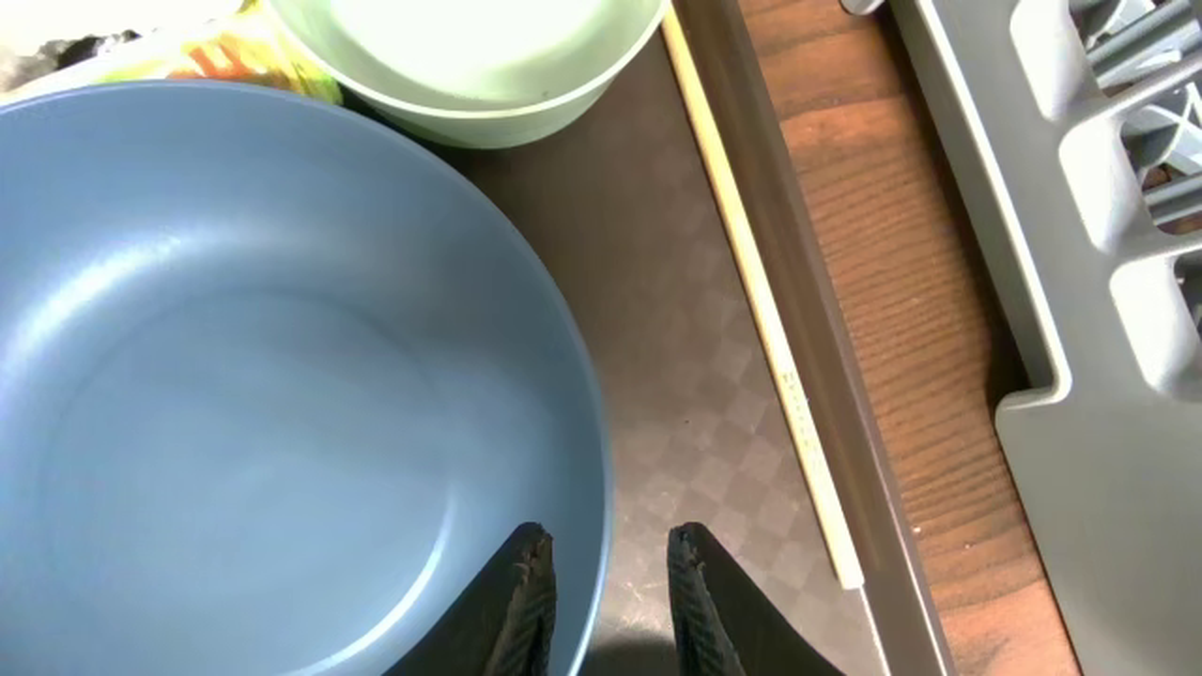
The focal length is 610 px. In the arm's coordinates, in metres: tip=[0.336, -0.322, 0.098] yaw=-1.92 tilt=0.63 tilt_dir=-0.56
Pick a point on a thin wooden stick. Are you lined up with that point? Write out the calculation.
Thin wooden stick: pixel (808, 447)
Spot straight below the gripper: (564, 508)
Offset right in the picture ≈ 0.083 m
Offset up in the picture ≈ 0.015 m
Picture right, in the arm's axes = (cos(yaw), sin(yaw)) = (cos(-1.92), sin(-1.92)) = (-0.342, -0.940)
Picture up, in the arm's axes = (-sin(yaw), cos(yaw)) = (0.940, -0.342)
Move = offset right × picture right + offset up × picture up = 0.083 × (-0.342, -0.940) + 0.015 × (0.940, -0.342) = (-0.014, -0.083) m
New position = tip + move = (0.336, -0.322) + (-0.014, -0.083) = (0.322, -0.405) m
Distance to move = √((-0.014)² + (-0.083)²) = 0.084 m
Lined up (within 0.02 m)? 0.084 ≥ 0.02, so no
